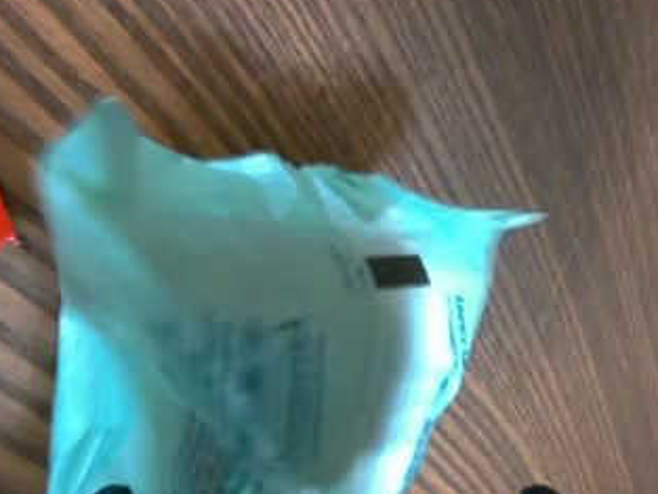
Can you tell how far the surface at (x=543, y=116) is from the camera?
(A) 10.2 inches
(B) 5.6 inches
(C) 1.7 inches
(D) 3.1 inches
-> (B)
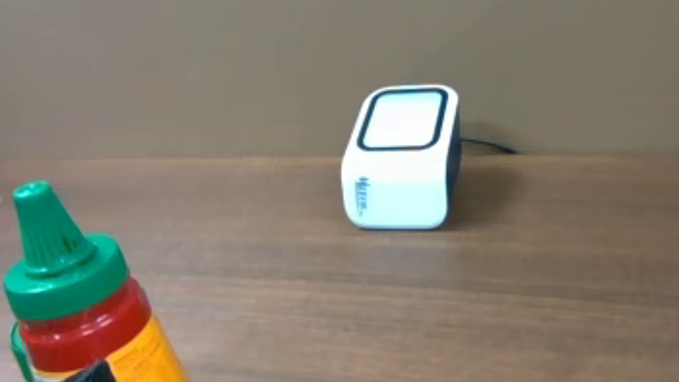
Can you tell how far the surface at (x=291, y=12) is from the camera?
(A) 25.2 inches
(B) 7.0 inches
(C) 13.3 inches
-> (A)
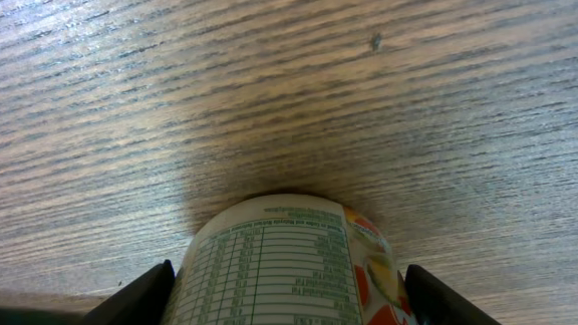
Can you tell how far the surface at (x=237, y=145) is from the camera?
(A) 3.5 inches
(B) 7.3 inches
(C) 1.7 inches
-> (A)
